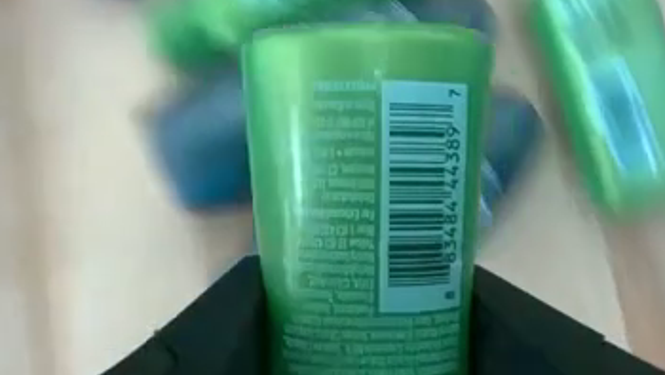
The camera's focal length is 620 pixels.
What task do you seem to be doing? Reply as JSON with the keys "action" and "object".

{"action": "holding up or moving", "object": "green tube-shaped container"}

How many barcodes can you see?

Just one

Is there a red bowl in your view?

No, there is no red bowl in view.

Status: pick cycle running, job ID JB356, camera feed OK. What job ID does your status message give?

The job ID is JB356.

i need the depth for pixel (x=221, y=227)
A rough figure will do.

~8 in

How far into the scene is the bright green tube @ (x=367, y=157), counting from the camera? A rough figure will do.

~3 in

